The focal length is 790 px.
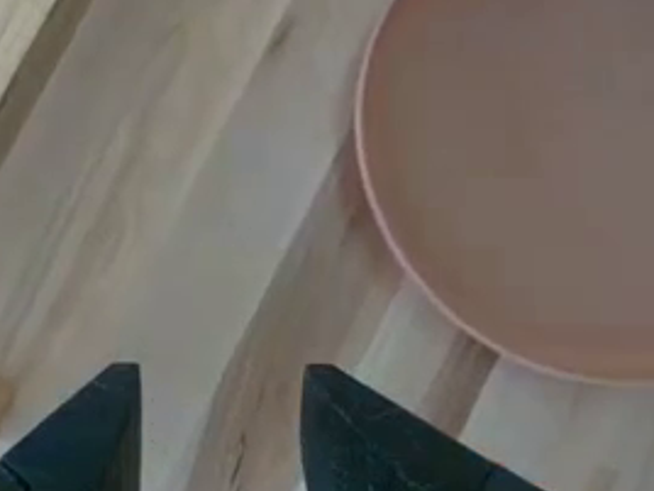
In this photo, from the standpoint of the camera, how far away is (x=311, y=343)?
12.07 inches

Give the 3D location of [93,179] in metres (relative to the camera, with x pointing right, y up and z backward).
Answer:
(-0.092, 0.026, -0.302)

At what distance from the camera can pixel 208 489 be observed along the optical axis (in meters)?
0.293

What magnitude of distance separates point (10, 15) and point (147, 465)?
19.9 centimetres

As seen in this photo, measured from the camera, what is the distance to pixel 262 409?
0.985ft

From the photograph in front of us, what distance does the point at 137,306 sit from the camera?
0.298 meters

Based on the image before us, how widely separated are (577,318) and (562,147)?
2.60 inches

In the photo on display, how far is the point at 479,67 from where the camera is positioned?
1.087 feet

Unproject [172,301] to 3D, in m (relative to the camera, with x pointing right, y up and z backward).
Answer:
(-0.060, -0.022, -0.301)

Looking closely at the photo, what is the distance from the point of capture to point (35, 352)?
290mm

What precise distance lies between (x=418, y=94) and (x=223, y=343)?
0.124m

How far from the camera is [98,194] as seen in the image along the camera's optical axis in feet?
0.991

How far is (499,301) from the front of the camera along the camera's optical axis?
1.046 ft

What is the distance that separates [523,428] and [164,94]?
0.187m

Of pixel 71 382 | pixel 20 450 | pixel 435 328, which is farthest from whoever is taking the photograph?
pixel 435 328

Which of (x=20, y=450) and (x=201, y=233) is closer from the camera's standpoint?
(x=20, y=450)

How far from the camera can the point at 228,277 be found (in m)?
0.305

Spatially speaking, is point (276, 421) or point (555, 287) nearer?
point (276, 421)

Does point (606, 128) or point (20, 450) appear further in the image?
point (606, 128)

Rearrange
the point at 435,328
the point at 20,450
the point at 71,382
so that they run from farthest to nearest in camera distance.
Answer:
1. the point at 435,328
2. the point at 71,382
3. the point at 20,450

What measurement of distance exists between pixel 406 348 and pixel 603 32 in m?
0.147

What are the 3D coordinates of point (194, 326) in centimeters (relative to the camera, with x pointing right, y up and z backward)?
(-5.2, -3.1, -30.1)

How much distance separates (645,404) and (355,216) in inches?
5.02
